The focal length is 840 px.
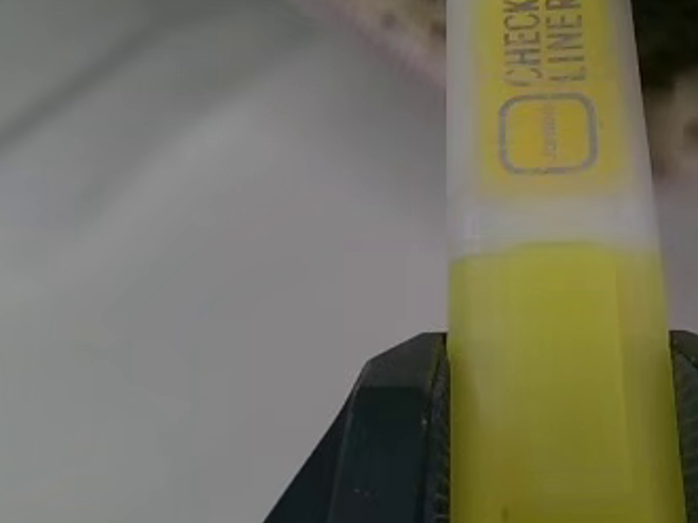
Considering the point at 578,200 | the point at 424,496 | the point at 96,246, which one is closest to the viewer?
the point at 424,496

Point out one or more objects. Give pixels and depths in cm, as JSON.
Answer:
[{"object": "yellow highlighter", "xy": [557, 305], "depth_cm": 8.8}]

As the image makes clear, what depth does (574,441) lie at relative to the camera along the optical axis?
8.2cm

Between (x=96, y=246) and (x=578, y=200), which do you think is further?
(x=96, y=246)

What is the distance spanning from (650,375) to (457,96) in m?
0.043

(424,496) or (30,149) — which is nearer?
(424,496)

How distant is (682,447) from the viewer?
81 millimetres

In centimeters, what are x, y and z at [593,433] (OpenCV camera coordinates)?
(2.5, 1.7, 8.2)

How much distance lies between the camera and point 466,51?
106mm

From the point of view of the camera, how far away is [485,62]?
0.104 m

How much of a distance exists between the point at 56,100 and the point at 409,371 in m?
0.149

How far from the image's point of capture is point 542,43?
104 mm

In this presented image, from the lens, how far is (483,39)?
10.6 cm

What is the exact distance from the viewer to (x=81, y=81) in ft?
0.670

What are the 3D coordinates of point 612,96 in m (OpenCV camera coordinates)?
(0.032, -0.020, 0.099)

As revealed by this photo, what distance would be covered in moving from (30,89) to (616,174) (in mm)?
153

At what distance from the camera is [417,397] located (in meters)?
0.076
